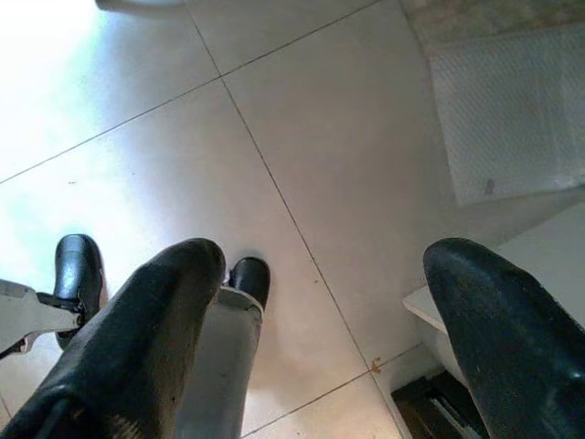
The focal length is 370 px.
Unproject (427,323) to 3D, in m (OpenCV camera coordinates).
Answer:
(0.215, 0.176, 0.580)

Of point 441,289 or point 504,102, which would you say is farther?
point 504,102

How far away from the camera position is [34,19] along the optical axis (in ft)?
1.760

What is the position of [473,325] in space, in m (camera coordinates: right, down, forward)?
(0.038, 0.024, 0.077)

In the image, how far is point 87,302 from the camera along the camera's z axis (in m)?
0.533

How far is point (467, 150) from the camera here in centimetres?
57.5

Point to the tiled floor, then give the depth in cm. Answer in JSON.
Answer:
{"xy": [302, 120], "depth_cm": 56.4}

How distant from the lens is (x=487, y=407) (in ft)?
0.242

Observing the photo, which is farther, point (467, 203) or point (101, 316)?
point (467, 203)

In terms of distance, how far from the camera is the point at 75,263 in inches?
21.24

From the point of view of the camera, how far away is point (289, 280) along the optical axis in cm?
58.8

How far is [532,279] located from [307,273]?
52.2cm

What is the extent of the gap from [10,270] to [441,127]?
0.690 meters

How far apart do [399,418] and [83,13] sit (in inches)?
31.41

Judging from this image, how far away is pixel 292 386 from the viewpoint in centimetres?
60.3

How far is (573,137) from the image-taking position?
56.5 centimetres

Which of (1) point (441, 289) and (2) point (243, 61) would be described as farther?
(2) point (243, 61)
